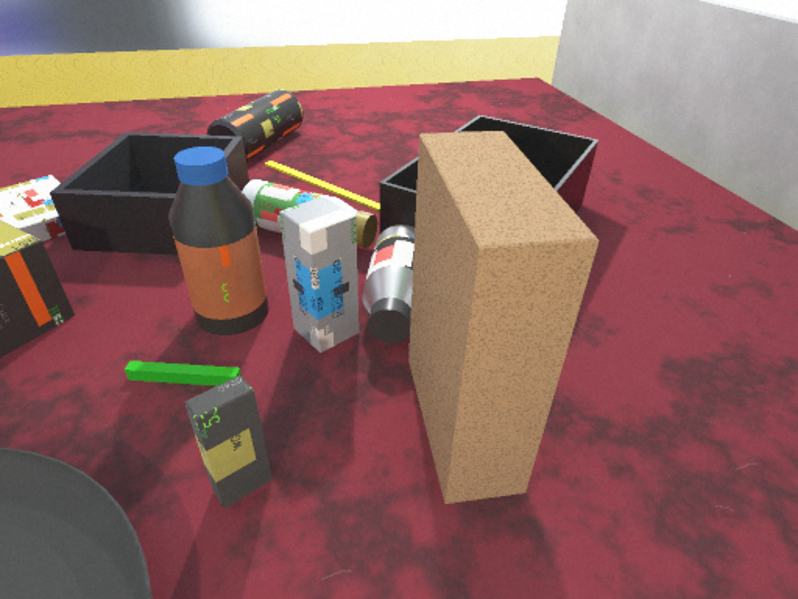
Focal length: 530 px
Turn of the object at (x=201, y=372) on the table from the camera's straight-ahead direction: 87°
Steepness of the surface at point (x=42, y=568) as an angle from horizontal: 0°
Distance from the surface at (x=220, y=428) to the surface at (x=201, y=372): 4.2in
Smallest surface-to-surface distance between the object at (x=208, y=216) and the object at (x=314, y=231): 1.0in
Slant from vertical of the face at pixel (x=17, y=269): 0°
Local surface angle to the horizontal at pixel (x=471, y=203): 0°
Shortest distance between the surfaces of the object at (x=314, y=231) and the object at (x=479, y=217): 1.8in
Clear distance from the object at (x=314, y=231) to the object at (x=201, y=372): 2.1in
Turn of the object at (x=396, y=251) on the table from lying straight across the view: 84°
